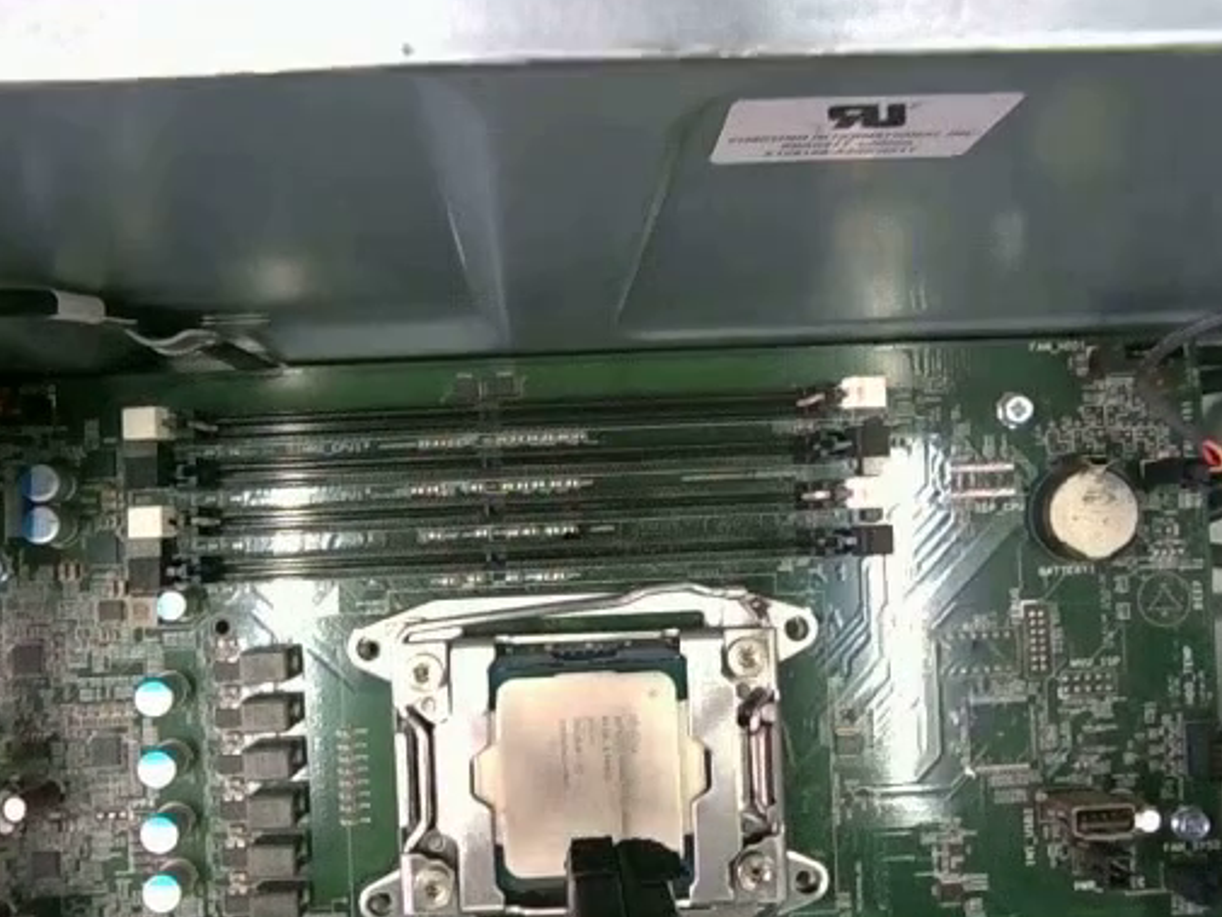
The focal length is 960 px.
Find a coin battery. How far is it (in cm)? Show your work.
Location: (1078, 506)
Opposite edges: (1032, 496), (1138, 522)
Size in the image = √((1138 - 1032)² + (522 - 496)²) = 109 px
Physical size ≈ 2.3 cm
Distance from the camera = focal length × physical size / size in the image = 960 × 2.3 / 109 = 20.3 cm
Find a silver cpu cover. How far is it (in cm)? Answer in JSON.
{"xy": [424, 758], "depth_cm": 20.6}
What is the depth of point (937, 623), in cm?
21.4
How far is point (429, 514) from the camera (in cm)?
21.1
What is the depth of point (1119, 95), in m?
0.099
